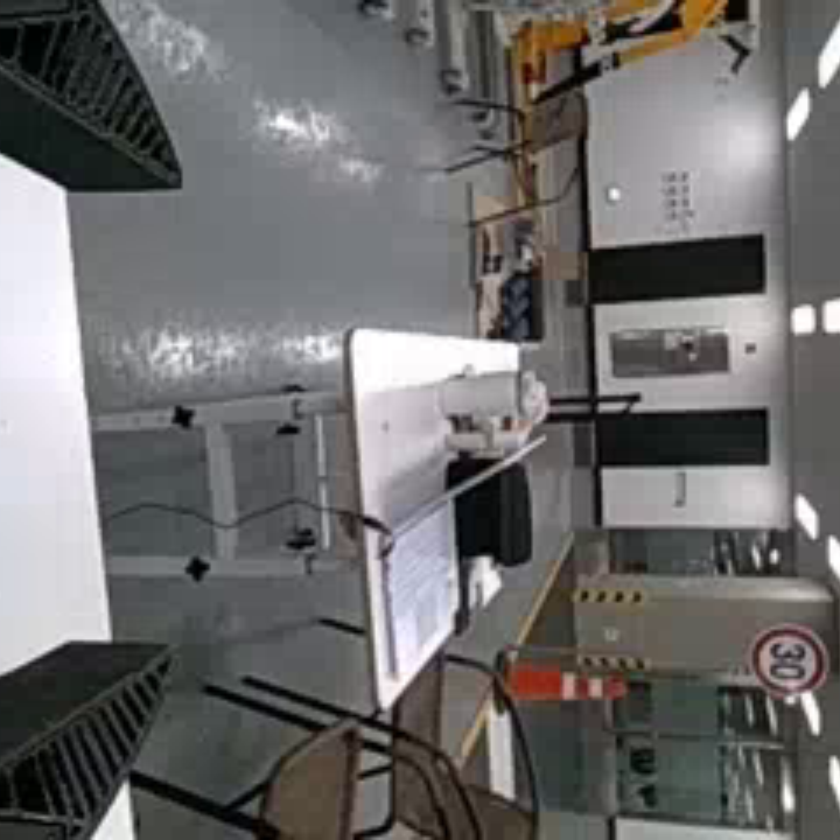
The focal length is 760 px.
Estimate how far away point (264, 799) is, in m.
1.336
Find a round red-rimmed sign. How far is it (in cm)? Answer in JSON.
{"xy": [789, 652], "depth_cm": 458.5}
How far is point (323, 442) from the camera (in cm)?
237.4
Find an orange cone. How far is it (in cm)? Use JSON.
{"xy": [537, 684], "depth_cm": 478.0}
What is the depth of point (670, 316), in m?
9.078
